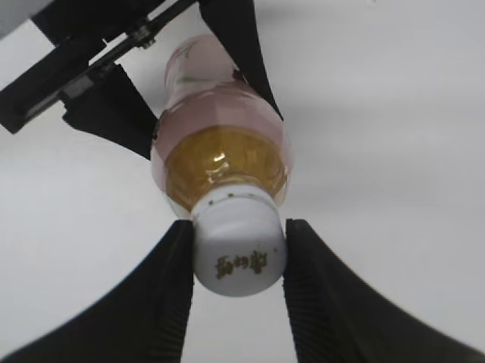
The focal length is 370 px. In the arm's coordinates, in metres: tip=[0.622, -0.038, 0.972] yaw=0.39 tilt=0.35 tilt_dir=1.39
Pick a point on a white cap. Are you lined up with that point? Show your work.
White cap: pixel (239, 253)
Going straight down, the gripper lands at: (240, 245)
Error right in the image ~ -0.004 m
Error up in the image ~ 0.004 m
Image right, in the arm's axes = (cos(yaw), sin(yaw)) = (cos(0.39), sin(0.39)) = (0.925, 0.380)
Image up, in the arm's axes = (-sin(yaw), cos(yaw)) = (-0.380, 0.925)
Move = error right * image right + error up * image up = -0.004 * (0.925, 0.380) + 0.004 * (-0.380, 0.925) = (-0.005, 0.002) m
Goal = tip + move = (0.622, -0.038) + (-0.005, 0.002) = (0.617, -0.036) m
Length of the move = sqrt((-0.005)**2 + 0.002**2) = 0.005 m
Lined up (within 0.02 m)? 0.005 < 0.02, so yes
